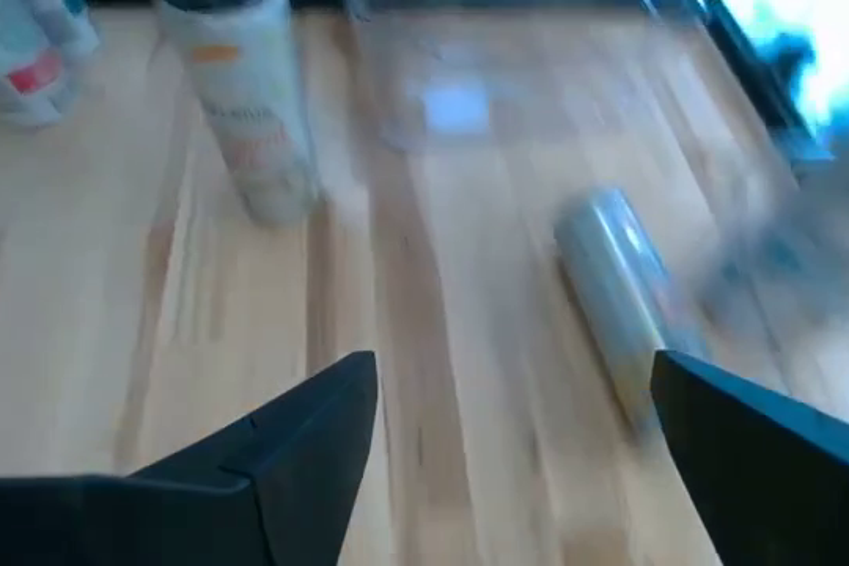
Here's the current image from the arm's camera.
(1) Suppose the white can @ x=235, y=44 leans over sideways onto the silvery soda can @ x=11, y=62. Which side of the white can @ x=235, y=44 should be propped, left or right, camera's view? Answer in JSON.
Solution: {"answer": "left"}
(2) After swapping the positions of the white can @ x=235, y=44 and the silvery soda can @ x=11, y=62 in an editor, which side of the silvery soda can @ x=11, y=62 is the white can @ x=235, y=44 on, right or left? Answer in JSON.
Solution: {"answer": "left"}
